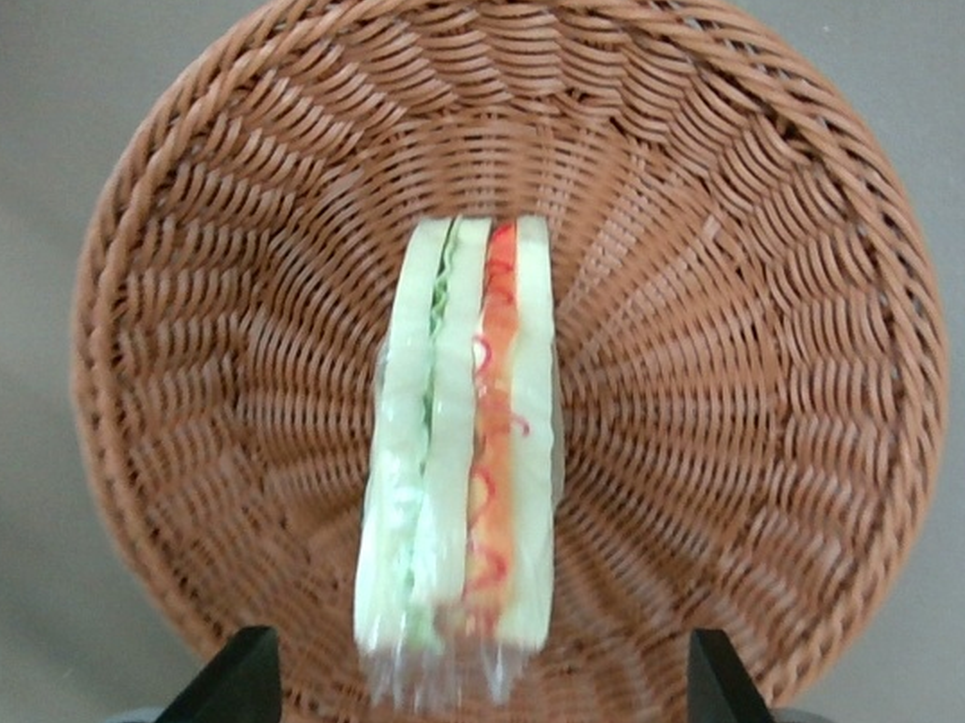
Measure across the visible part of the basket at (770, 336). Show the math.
Physical size ~ 29.0 cm
Opposite edges: (74, 383), (946, 383)
Apparent size = 946 - 74 = 872 px
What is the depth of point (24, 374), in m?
0.30
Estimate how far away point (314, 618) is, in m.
0.29
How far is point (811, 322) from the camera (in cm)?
24.9
